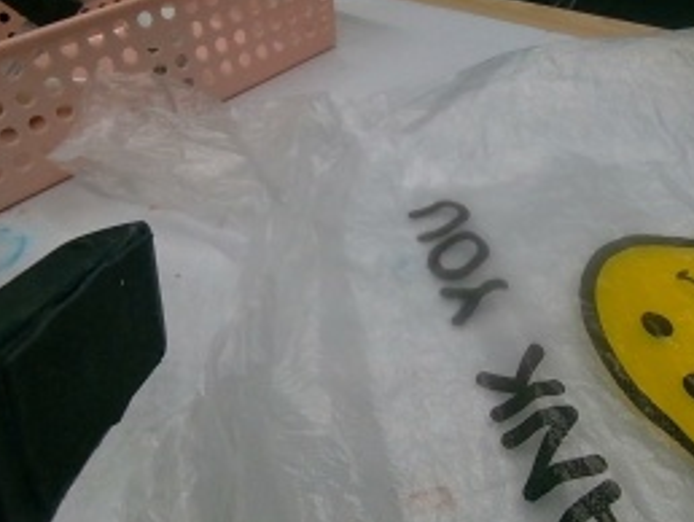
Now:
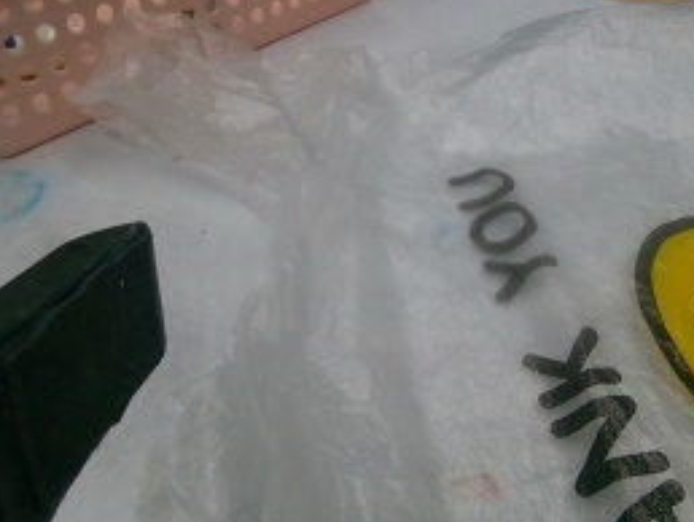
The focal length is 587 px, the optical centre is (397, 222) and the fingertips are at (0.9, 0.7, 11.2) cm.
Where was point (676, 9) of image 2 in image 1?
[613, 42]
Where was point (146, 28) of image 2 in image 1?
[119, 87]
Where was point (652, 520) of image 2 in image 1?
[590, 518]
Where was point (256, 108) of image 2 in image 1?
[224, 157]
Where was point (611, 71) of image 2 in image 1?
[558, 103]
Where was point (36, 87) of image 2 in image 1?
[15, 148]
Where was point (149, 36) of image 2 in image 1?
[122, 94]
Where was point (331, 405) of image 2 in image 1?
[294, 430]
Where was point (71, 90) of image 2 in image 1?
[49, 148]
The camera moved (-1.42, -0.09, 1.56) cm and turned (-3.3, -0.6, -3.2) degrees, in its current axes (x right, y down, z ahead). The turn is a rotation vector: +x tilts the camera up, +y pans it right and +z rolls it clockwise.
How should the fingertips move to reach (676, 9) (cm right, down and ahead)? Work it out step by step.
Match in image 1: (613, 42)
Lens distortion: small
Without the rotation = (613, 42) rotated by (3.3, 0.6, 3.2) degrees = (635, 16)
Disparity in x = 635 - 676 = -41 px
Pixels from centre = 635 - 397 = 238 px
Depth = (focal length * move right - pixels from centre * move ahead) / disparity = (587 * (-1.42) - 238 * 1.56) / (-41) = (-833.54 - 371.28) / (-41) = -1204.82 / (-41) = 29.4 cm
Right of the camera: about 14.1 cm
Down from the camera: about -10.8 cm
Offset = (right, down, depth) - fingertips = (14.1, -10.8, 29.4) - (0.9, 0.7, 11.2) = (13.2, -11.5, 18.2) cm
Would closing now pinch that exact spot? no
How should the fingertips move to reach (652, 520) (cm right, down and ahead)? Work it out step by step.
Match in image 1: (590, 518)
Lens distortion: small
Without the rotation = (590, 518) rotated by (3.3, 0.6, 3.2) degrees = (576, 488)
Disparity in x = 576 - 652 = -76 px
Pixels from centre = 576 - 397 = 179 px
Depth = (focal length * move right - pixels from centre * move ahead) / disparity = (587 * (-1.42) - 179 * 1.56) / (-76) = (-833.54 - 279.24) / (-76) = -1112.78 / (-76) = 14.6 cm
Right of the camera = (x - centre x) * depth / focal length = (652 - 397) * 14.6 / 587 = 6.3 cm
Down from the camera = (y - centre y) * depth / focal length = (520 - 222) * 14.6 / 587 = 7.4 cm
Offset = (right, down, depth) - fingertips = (6.3, 7.4, 14.6) - (0.9, 0.7, 11.2) = (5.4, 6.7, 3.4) cm
Would closing now pinch that exact spot? no
